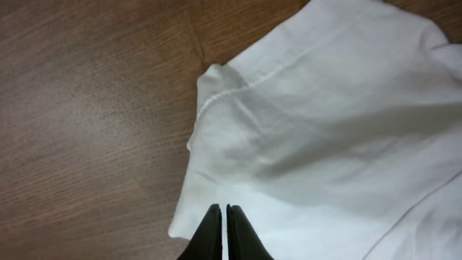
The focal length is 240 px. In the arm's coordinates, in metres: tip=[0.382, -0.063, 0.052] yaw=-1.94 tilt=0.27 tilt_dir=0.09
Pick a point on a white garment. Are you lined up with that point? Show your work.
White garment: at (325, 144)
Where the gripper would land: (240, 165)
Gap right in the image ~ 0.053 m
Gap up in the image ~ 0.016 m
Image right, in the arm's axes = (cos(yaw), sin(yaw)) = (cos(-1.94), sin(-1.94)) = (-0.361, -0.933)
Image up, in the arm's axes = (-sin(yaw), cos(yaw)) = (0.933, -0.361)
Move = gap right * image right + gap up * image up = 0.053 * (-0.361, -0.933) + 0.016 * (0.933, -0.361) = (-0.004, -0.055) m
Target = tip + move = (0.382, -0.063) + (-0.004, -0.055) = (0.378, -0.118) m
Distance to move = sqrt((-0.004)**2 + (-0.055)**2) = 0.055 m
Lined up (within 0.02 m)? 0.055 >= 0.02, so no
